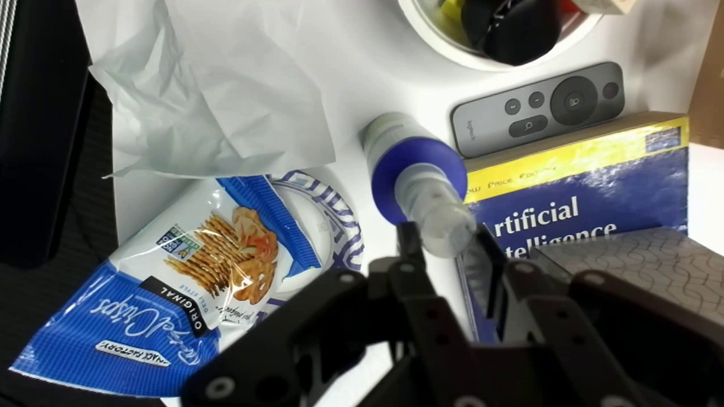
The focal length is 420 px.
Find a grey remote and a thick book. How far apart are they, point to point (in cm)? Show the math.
Grey remote: at (540, 110), depth: about 33.5 cm
Thick book: at (543, 206), depth: about 32.2 cm
Difference across the image: about 7.7 cm
Depth difference = 33.5 - 32.2 = 1.3 cm
Straight-line distance = sqrt(difference across the image^2 + depth difference^2) = sqrt(7.7^2 + 1.3^2) = 7.8 cm
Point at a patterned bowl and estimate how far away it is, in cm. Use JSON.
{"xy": [345, 226], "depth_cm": 32.4}
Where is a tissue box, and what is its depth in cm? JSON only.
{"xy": [639, 265], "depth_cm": 27.7}
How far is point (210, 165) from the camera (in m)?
0.28
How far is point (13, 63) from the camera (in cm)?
31.1
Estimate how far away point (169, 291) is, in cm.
29.1
